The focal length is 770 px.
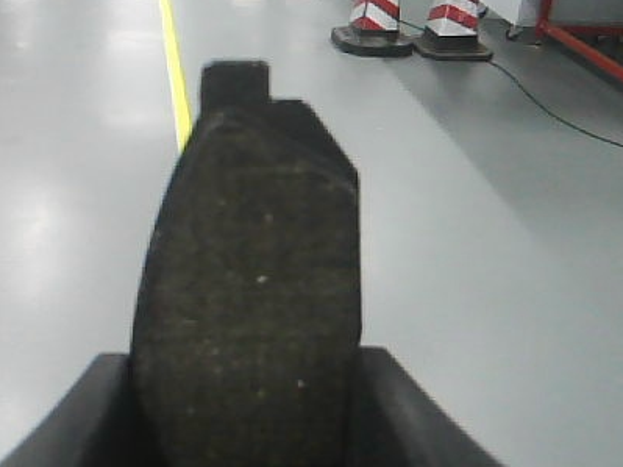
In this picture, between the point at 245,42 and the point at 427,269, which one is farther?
the point at 245,42

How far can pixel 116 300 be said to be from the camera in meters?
1.795

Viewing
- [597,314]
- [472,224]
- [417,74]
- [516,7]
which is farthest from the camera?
[516,7]

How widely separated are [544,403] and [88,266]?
3.626 feet

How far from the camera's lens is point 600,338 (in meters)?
1.924

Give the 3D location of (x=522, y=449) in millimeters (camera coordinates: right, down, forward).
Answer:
(408, 420, 1570)

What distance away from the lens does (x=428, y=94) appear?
10.892ft

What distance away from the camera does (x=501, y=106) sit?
3.269 metres

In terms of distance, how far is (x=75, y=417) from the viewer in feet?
0.334

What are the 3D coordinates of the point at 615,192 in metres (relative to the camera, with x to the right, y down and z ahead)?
(0.998, -0.137, 2.650)

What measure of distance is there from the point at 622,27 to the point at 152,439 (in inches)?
175.39

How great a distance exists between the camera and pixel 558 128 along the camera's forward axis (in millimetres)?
3110

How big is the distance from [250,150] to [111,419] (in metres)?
0.044

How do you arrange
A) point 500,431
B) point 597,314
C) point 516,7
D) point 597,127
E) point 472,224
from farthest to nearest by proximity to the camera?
point 516,7, point 597,127, point 472,224, point 597,314, point 500,431

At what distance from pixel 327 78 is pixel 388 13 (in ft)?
1.937

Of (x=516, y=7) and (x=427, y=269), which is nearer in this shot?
(x=427, y=269)

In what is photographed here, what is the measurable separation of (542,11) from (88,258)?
9.721 feet

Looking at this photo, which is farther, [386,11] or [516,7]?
[516,7]

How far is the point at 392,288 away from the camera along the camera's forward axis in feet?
6.580

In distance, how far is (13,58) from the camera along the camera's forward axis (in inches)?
125.62

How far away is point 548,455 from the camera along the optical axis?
1.561 m

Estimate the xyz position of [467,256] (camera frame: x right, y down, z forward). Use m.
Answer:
(0.429, 0.064, 2.182)

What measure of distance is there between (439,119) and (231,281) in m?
3.033
